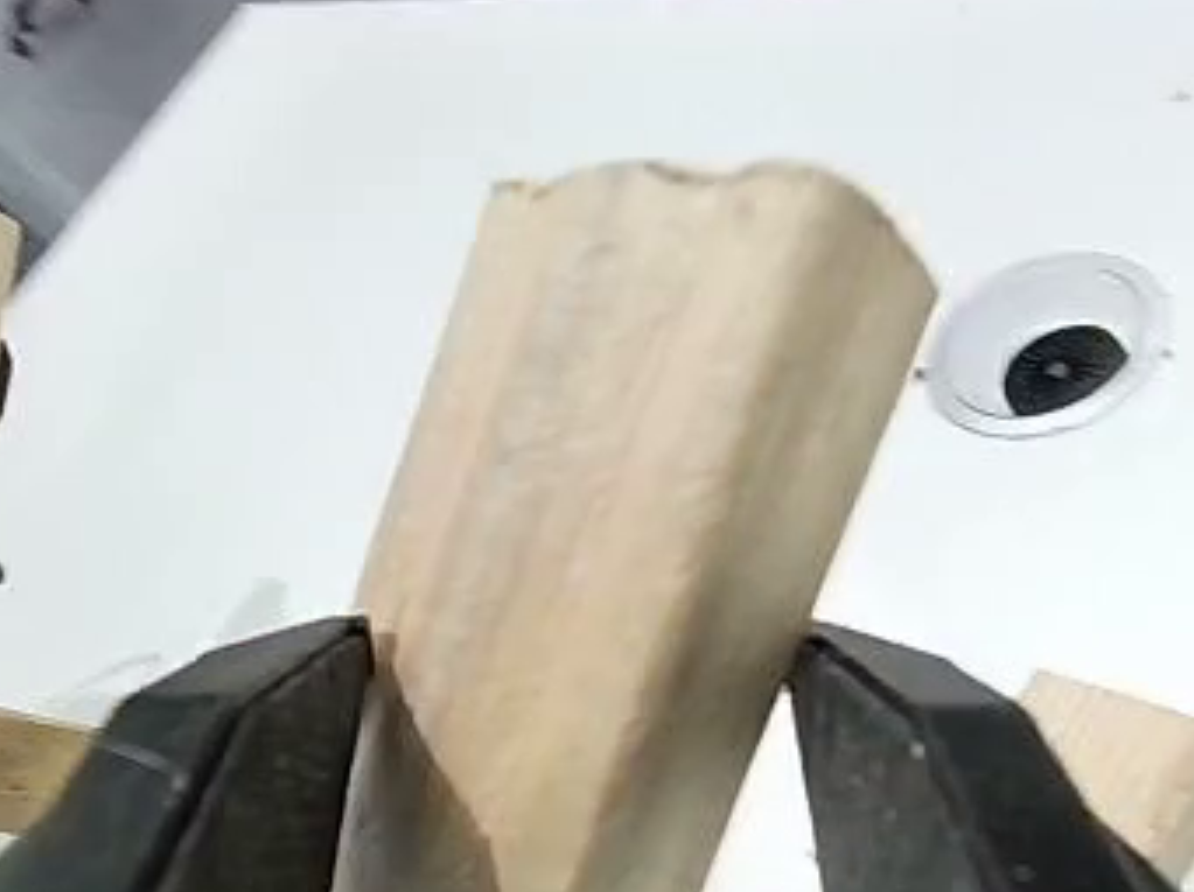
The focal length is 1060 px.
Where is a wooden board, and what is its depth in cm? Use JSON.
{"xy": [677, 348], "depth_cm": 8.5}
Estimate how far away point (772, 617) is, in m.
0.09
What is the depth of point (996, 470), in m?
0.27
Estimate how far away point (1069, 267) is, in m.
0.28
